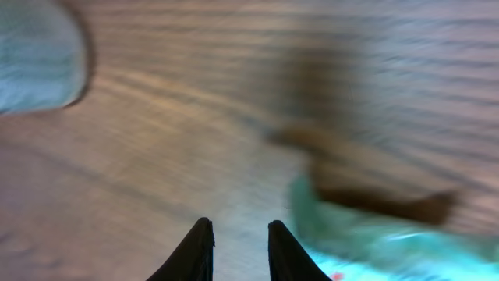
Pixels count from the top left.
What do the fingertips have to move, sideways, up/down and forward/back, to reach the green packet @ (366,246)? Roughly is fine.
I'd say 58 mm to the right, 27 mm down and 18 mm forward.
